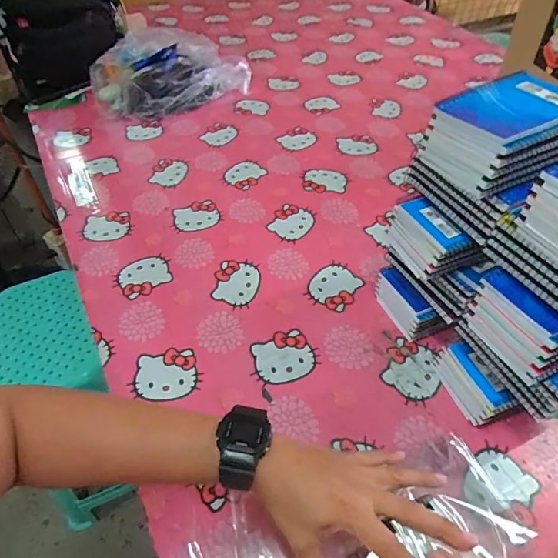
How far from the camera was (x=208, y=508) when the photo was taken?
1.478 feet

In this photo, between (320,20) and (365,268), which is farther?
(320,20)

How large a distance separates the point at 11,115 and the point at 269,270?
79.7 centimetres

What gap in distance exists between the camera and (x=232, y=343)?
581 millimetres

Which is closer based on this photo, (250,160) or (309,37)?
(250,160)

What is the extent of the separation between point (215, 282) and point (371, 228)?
0.276 m

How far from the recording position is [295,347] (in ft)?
1.893

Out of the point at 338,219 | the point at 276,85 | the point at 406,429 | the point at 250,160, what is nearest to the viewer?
the point at 406,429

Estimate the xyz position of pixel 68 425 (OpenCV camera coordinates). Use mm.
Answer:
(-162, 112, 327)

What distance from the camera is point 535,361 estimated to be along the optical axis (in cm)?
40.1

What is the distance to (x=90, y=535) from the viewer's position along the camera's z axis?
1.139m

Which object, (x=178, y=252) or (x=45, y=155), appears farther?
(x=45, y=155)

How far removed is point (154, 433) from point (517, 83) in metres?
0.486

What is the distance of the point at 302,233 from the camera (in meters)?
0.725

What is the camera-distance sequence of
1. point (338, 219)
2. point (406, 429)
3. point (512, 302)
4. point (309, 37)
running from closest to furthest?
point (512, 302) → point (406, 429) → point (338, 219) → point (309, 37)

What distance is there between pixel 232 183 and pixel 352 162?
240mm

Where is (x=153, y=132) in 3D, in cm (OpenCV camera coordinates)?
(-27.2, -31.7, 93.4)

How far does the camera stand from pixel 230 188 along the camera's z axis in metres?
0.806

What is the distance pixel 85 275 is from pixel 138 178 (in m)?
0.244

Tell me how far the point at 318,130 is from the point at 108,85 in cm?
51.8

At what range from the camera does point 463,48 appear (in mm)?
1232

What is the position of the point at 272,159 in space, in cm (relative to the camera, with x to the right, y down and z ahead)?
(-1.4, -23.7, 86.1)

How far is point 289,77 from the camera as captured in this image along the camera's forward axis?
1.103m
